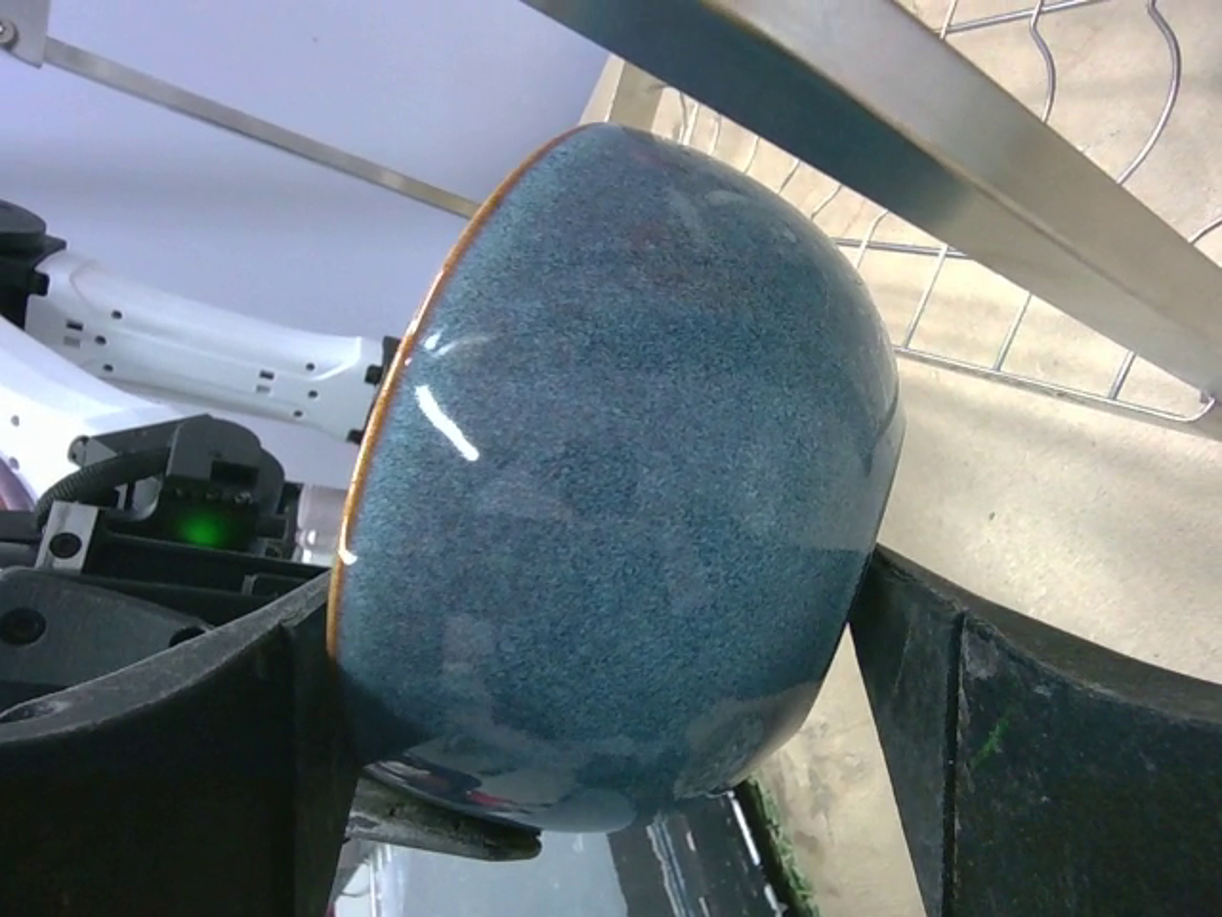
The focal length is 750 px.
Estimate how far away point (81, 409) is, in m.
0.309
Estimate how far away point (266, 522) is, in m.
0.298
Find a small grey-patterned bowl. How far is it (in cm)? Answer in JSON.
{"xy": [625, 469], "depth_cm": 9.7}
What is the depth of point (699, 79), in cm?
7.4
